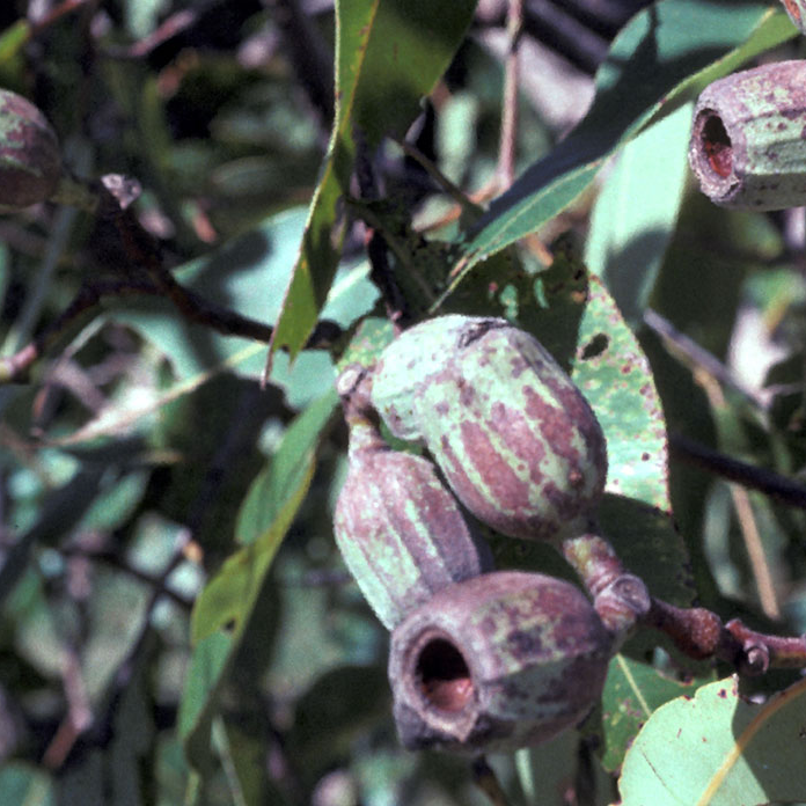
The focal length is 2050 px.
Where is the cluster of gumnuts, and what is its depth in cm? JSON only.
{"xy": [439, 556], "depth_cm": 27.1}
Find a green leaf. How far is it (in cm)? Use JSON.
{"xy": [248, 569], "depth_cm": 35.8}
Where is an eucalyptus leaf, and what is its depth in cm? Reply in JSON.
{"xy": [629, 103], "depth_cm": 35.4}
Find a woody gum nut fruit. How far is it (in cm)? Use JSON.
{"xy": [497, 423], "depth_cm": 26.8}
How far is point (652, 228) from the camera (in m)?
0.410
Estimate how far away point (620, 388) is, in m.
0.313
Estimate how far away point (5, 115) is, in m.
0.331
